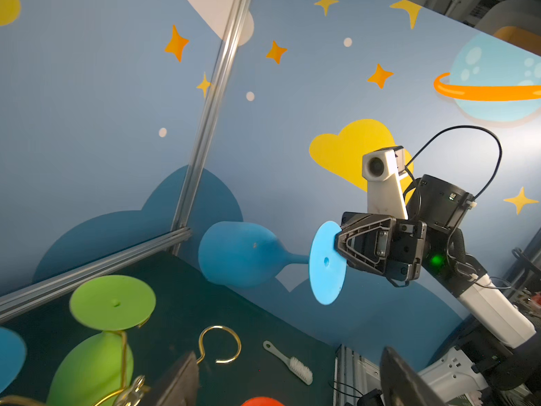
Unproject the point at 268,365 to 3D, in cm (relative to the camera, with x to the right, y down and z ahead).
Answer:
(-0.5, 41.9, 60.2)

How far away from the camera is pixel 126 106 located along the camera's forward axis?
0.538 meters

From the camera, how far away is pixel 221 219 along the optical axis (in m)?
0.850

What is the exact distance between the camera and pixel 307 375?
59.8 centimetres

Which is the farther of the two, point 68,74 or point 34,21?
point 68,74

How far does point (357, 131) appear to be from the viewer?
2.228ft

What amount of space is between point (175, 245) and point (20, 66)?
2.049 ft

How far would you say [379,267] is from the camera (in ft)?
0.846

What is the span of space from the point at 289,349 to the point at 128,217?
58.8 centimetres

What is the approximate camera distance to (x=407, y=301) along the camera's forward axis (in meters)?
0.695

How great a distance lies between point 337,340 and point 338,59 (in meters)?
0.843

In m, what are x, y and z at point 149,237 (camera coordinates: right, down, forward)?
(-0.392, 0.111, 0.790)

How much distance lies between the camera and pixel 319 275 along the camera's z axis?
0.211 m

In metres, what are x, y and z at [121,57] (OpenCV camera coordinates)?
(-0.276, -0.251, 0.489)

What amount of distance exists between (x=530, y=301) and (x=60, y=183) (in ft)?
3.769

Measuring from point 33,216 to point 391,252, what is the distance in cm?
60.4

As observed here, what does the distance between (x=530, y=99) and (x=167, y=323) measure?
106.0 centimetres

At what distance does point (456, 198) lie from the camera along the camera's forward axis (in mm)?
299

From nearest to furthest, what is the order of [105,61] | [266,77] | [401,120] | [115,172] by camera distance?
[105,61] < [115,172] < [401,120] < [266,77]

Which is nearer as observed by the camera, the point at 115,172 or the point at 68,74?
the point at 68,74

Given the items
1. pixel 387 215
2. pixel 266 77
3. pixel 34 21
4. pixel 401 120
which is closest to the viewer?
pixel 387 215

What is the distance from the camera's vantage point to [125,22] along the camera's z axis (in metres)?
0.473

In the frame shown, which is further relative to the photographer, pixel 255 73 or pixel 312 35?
pixel 255 73
